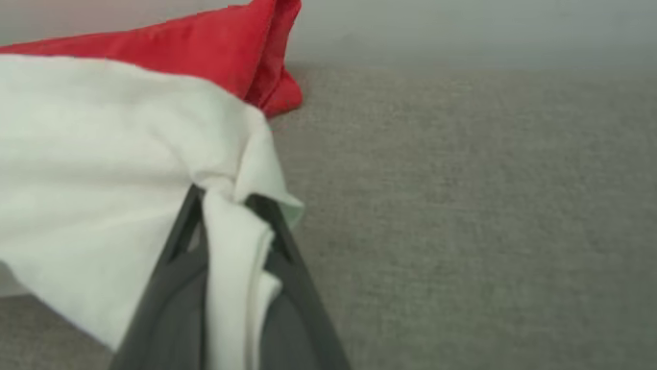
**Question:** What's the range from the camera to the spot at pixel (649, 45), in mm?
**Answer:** 412 mm

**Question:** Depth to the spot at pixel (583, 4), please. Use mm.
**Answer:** 383 mm

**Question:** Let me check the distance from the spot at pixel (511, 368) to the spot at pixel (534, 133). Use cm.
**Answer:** 12.2 cm

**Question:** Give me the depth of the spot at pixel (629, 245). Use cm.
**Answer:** 20.7 cm

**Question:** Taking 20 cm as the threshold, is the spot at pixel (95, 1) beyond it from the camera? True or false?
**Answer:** true

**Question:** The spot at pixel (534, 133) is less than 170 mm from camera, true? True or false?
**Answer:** false

